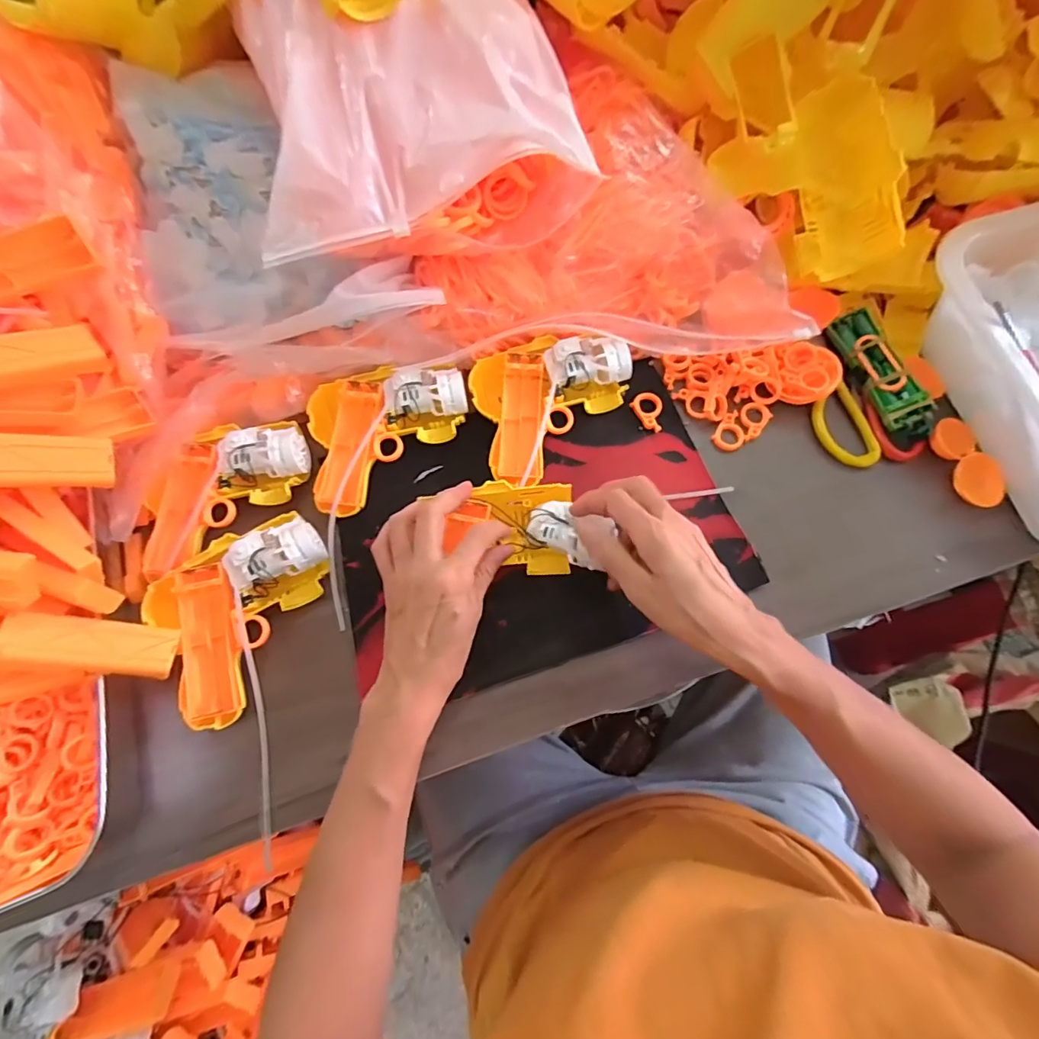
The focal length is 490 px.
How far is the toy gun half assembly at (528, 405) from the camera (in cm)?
41.4
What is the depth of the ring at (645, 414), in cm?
42.7
